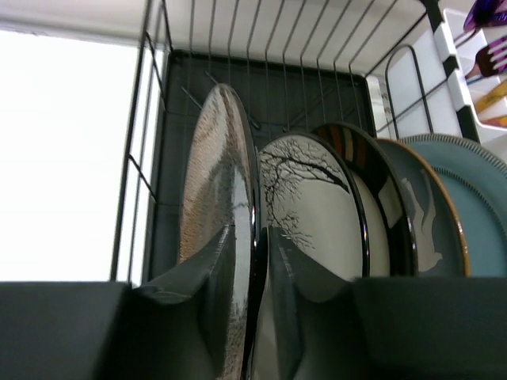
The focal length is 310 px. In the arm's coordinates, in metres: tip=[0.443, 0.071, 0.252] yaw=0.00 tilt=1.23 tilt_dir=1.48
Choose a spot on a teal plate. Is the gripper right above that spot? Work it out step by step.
Teal plate: pixel (472, 174)
Where the gripper would land: (250, 232)
Gap right in the image ≈ 0.179 m
Gap up in the image ≈ 0.060 m
Image right, in the arm's axes = (cos(yaw), sin(yaw)) = (cos(0.00), sin(0.00)) = (1.000, 0.000)
Image up, in the arm's axes = (-sin(yaw), cos(yaw)) = (0.000, 1.000)
Move = gap right × image right + gap up × image up = 0.179 × (1.000, 0.000) + 0.060 × (0.000, 1.000) = (0.179, 0.060) m
New position = tip + move = (0.443, 0.071) + (0.179, 0.060) = (0.622, 0.131) m
Distance to move = √(0.179² + 0.060²) = 0.189 m
Lined up (within 0.02 m)? 0.189 ≥ 0.02, so no
